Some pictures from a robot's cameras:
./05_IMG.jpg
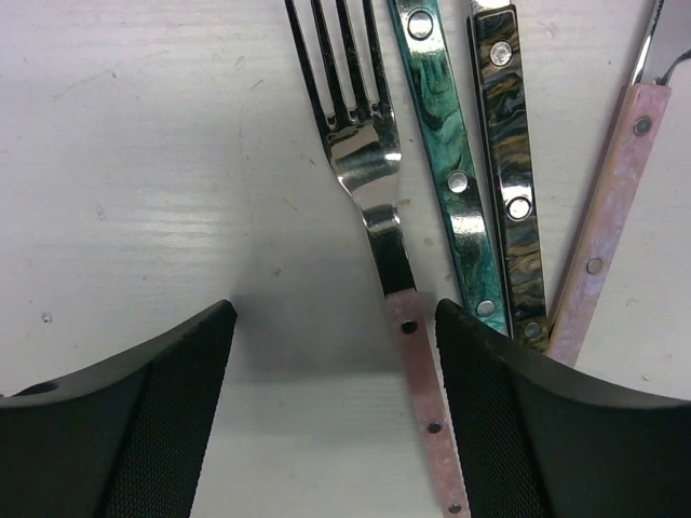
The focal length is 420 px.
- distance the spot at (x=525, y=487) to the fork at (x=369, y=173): 10 cm.
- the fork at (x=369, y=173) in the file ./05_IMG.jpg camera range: 13 cm.
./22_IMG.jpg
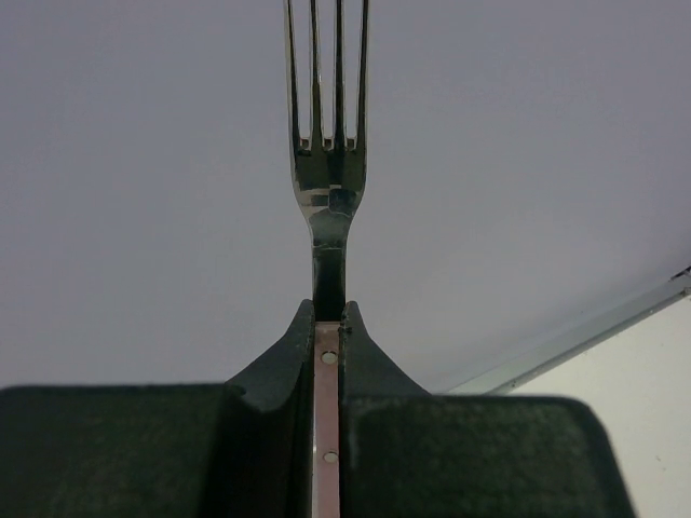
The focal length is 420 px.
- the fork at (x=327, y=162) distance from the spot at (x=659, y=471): 41 cm.
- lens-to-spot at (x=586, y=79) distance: 31 cm.
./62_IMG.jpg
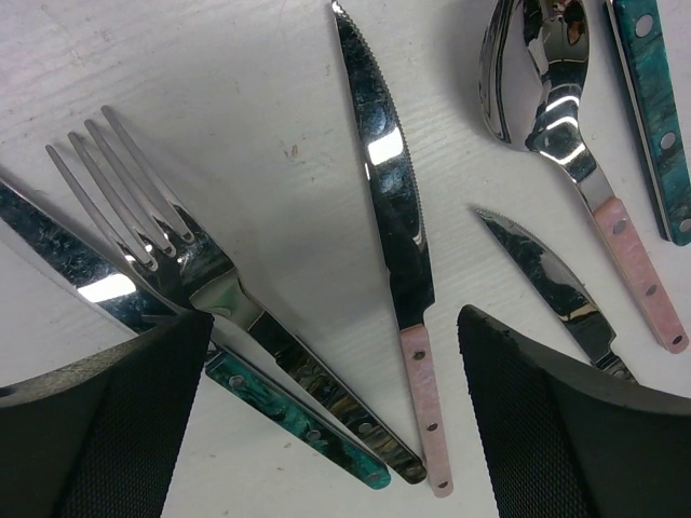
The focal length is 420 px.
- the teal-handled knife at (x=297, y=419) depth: 18 cm.
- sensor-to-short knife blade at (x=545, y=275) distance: 18 cm.
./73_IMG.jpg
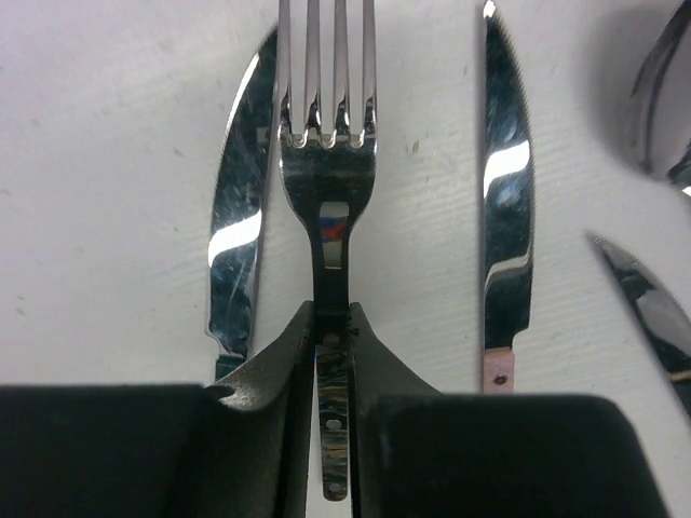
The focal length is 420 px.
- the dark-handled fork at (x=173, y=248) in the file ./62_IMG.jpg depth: 14 cm.
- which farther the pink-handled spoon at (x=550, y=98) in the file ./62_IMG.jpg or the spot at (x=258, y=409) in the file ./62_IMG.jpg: The spot at (x=258, y=409) in the file ./62_IMG.jpg.
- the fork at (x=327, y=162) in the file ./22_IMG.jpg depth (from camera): 13 cm.
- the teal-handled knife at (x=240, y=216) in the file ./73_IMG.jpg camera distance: 14 cm.
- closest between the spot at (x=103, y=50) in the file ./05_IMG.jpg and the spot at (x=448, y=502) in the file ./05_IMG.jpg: The spot at (x=103, y=50) in the file ./05_IMG.jpg.
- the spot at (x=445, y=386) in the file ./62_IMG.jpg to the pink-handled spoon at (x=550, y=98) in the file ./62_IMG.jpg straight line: 13 cm.
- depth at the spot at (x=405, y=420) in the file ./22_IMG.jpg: 3 cm.
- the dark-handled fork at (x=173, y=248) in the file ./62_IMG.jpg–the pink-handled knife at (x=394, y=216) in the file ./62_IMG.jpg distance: 8 cm.
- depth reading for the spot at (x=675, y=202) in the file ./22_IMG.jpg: 48 cm.
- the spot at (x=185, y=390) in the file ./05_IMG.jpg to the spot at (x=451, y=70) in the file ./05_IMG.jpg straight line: 12 cm.
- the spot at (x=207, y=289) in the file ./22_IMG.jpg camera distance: 25 cm.
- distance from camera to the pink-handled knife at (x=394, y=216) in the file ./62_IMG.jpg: 15 cm.
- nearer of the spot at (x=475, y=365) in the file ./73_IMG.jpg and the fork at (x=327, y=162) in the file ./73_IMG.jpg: The fork at (x=327, y=162) in the file ./73_IMG.jpg.
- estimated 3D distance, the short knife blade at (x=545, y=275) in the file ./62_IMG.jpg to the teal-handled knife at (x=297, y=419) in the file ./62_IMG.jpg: 12 cm.
